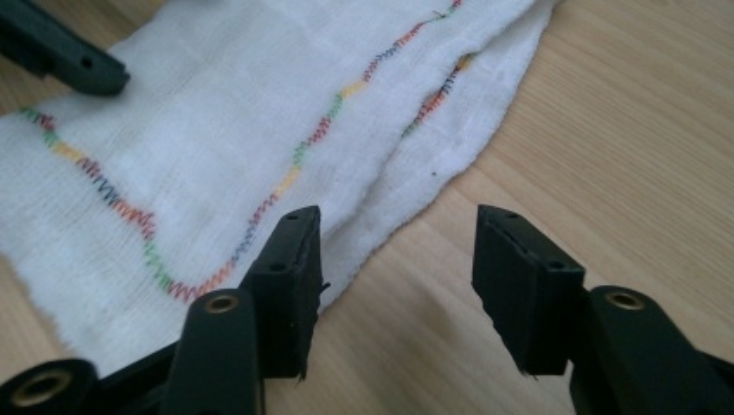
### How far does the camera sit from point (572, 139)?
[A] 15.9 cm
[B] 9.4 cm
A

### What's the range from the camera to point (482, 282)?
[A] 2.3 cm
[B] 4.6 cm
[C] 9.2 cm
C

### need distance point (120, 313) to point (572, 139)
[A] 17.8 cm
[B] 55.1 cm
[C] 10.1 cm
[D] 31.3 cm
A

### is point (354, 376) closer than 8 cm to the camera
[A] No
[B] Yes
A

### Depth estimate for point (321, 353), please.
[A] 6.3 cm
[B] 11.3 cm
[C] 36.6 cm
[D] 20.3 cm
B

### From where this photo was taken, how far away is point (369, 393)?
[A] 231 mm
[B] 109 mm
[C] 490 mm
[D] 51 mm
B

